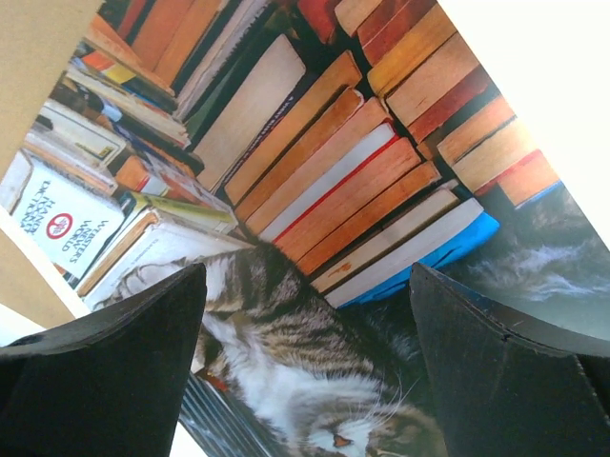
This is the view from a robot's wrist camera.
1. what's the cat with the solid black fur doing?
its fur is actually striped brown and white
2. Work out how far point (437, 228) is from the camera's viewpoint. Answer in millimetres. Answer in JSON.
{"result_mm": 158}
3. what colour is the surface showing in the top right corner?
plain white
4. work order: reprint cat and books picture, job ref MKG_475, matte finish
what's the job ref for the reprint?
MKG_475
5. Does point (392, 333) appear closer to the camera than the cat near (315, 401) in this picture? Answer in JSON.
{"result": true}
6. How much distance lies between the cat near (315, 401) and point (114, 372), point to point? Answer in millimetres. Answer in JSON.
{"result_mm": 154}
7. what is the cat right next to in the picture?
a bunch of books
